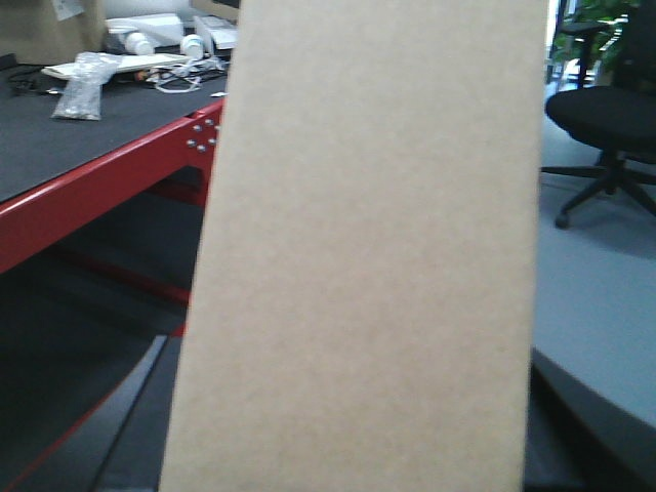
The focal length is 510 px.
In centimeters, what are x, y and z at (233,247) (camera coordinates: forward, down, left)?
(7.7, 0.3, 1.4)

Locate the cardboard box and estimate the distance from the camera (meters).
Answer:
(369,246), 0.079 meters

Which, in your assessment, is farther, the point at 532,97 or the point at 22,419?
the point at 22,419

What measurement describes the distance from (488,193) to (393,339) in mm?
26

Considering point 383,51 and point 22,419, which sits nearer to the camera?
point 383,51

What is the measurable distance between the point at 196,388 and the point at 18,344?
174.4 centimetres

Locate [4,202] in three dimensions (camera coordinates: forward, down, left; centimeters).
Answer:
(78.1, -4.1, 49.4)

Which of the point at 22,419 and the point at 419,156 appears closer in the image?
the point at 419,156

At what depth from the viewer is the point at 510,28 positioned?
0.080 metres

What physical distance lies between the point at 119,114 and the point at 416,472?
3.476 ft

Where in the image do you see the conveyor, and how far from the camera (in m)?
(63, 154), 0.943 m

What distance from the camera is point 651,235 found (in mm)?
2331

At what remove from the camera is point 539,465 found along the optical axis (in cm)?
7.6

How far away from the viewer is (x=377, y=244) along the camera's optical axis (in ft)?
0.257

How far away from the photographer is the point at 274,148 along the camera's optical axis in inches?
3.09

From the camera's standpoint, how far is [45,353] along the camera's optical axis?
150.4cm

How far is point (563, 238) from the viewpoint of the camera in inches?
93.39

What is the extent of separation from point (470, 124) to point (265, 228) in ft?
0.116

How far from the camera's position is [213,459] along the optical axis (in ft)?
0.234
